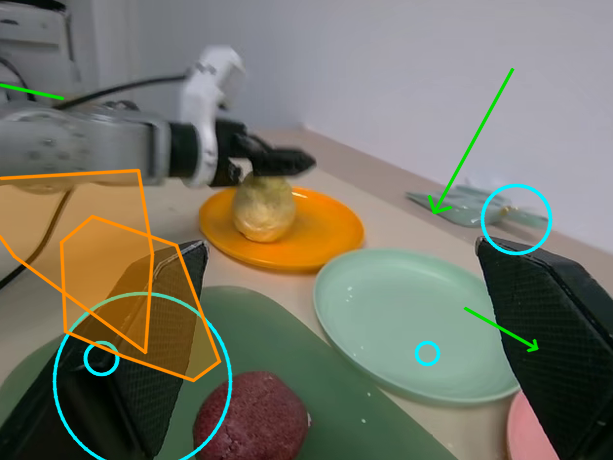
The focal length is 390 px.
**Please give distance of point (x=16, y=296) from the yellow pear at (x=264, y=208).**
The distance is about 23 centimeters.

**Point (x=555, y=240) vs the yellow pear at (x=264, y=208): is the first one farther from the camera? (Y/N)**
Y.

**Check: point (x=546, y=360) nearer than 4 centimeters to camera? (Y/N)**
N.

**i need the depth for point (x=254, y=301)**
Estimated at 35 centimeters.

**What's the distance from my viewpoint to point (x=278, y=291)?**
I'd estimate 37 centimeters.

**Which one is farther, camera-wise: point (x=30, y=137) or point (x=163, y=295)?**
It would be point (x=30, y=137).

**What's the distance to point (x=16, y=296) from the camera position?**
Approximately 32 centimeters.

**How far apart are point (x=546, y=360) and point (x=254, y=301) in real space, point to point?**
Close to 30 centimeters.

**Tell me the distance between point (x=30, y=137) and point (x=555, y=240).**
My estimate is 65 centimeters.

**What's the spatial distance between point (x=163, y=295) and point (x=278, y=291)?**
Roughly 30 centimeters.

